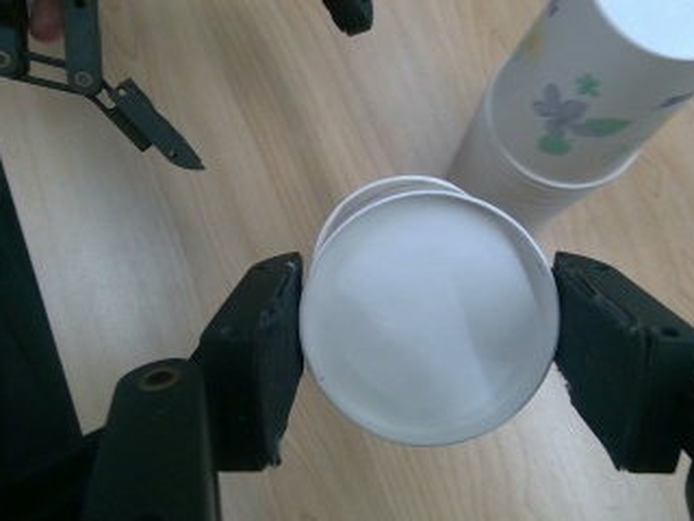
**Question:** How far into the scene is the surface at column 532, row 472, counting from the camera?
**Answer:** approximately 0.265 metres

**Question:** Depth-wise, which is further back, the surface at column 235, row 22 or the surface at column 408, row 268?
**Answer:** the surface at column 235, row 22

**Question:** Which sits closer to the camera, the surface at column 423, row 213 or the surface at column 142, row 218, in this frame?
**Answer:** the surface at column 423, row 213

